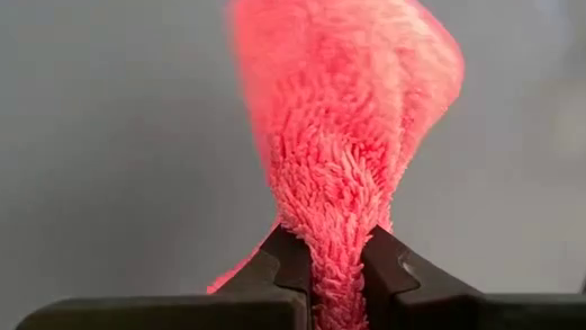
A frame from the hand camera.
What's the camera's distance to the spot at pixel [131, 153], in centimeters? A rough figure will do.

15 cm.

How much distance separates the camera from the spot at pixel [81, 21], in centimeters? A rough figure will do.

14 cm.

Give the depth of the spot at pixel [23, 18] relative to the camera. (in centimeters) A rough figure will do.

13 cm.

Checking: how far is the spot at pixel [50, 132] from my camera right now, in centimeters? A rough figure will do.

13 cm.

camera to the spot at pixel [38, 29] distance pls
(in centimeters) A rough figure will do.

13 cm.

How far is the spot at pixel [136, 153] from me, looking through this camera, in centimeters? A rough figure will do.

15 cm.

